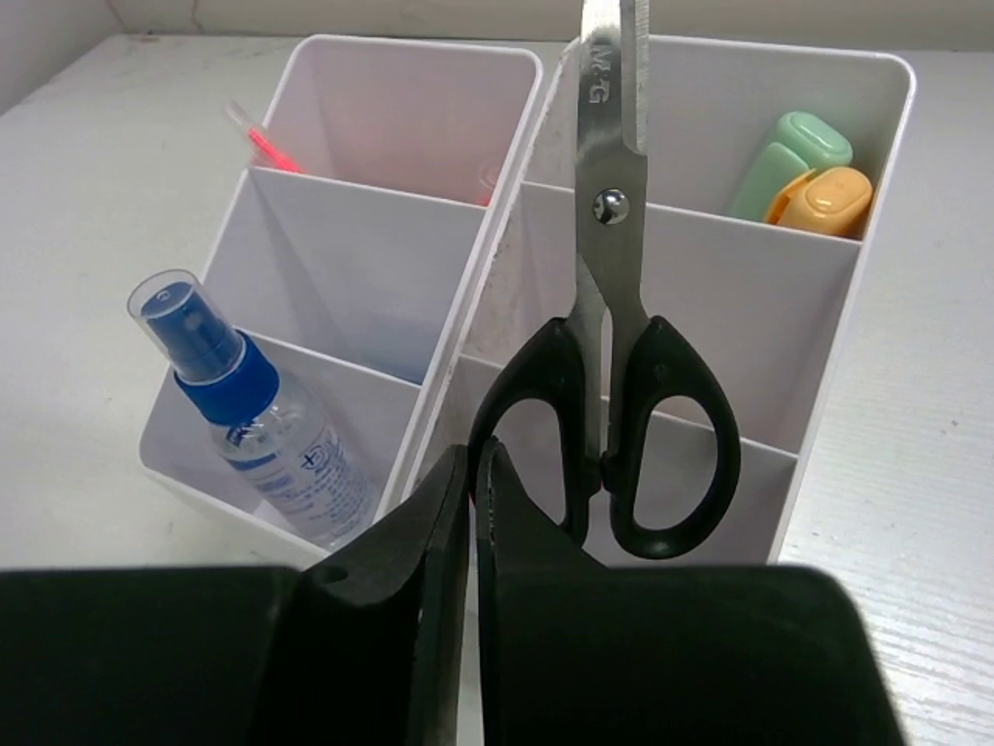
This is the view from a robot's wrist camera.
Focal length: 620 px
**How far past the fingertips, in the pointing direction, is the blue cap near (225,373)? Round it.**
For the fingertips to be even with the blue cap near (225,373), the arm must advance 0.02 m.

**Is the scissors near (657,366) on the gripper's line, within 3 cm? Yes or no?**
no

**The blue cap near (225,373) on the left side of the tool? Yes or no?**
yes

